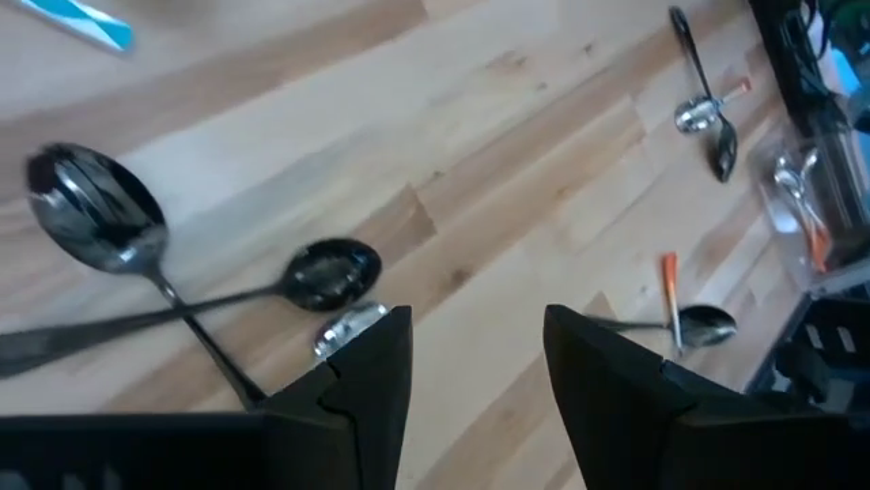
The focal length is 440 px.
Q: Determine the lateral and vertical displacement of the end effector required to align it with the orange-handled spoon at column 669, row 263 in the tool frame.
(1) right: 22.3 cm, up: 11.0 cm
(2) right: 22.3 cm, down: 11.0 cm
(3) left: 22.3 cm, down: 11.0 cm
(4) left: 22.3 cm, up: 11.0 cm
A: (2)
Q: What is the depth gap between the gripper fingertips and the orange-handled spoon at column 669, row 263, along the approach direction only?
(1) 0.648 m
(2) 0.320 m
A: (2)
